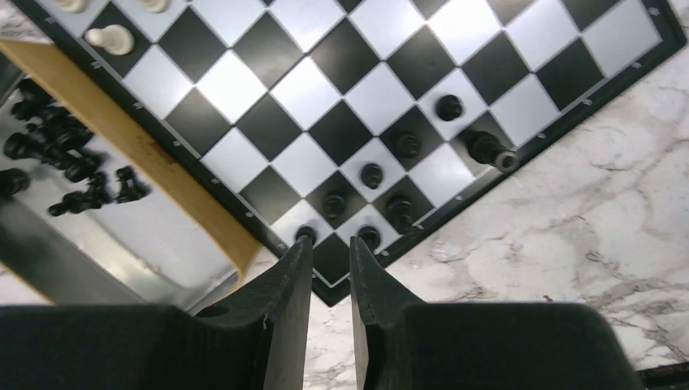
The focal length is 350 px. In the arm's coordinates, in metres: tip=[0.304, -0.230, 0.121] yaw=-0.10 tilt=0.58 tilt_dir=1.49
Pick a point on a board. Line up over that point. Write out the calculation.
Board: at (279, 89)
Going straight down, the gripper lands at: (336, 189)
Error right in the picture ≈ -0.034 m
Error up in the picture ≈ 0.063 m
Picture right, in the arm's axes = (cos(yaw), sin(yaw)) = (cos(-0.10), sin(-0.10)) = (0.995, -0.100)
Picture up, in the arm's axes = (-sin(yaw), cos(yaw)) = (0.100, 0.995)
Move = error right × picture right + error up × picture up = -0.034 × (0.995, -0.100) + 0.063 × (0.100, 0.995) = (-0.028, 0.066) m
Target = tip + move = (0.304, -0.230) + (-0.028, 0.066) = (0.276, -0.164) m
Distance to move = √((-0.028)² + 0.066²) = 0.072 m
Lined up before moving (within 0.02 m)? 0.072 ≥ 0.02, so no
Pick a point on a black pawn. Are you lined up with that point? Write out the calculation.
Black pawn: at (448, 106)
Going straight down, the gripper lands at: (336, 189)
Error right in the picture ≈ 0.068 m
Error up in the picture ≈ 0.054 m
Picture right, in the arm's axes = (cos(yaw), sin(yaw)) = (cos(-0.10), sin(-0.10)) = (0.995, -0.100)
Picture up, in the arm's axes = (-sin(yaw), cos(yaw)) = (0.100, 0.995)
Move = error right × picture right + error up × picture up = 0.068 × (0.995, -0.100) + 0.054 × (0.100, 0.995) = (0.073, 0.047) m
Target = tip + move = (0.304, -0.230) + (0.073, 0.047) = (0.377, -0.183) m
Distance to move = √(0.073² + 0.047²) = 0.087 m
Lined up (within 0.02 m)? 0.087 ≥ 0.02, so no
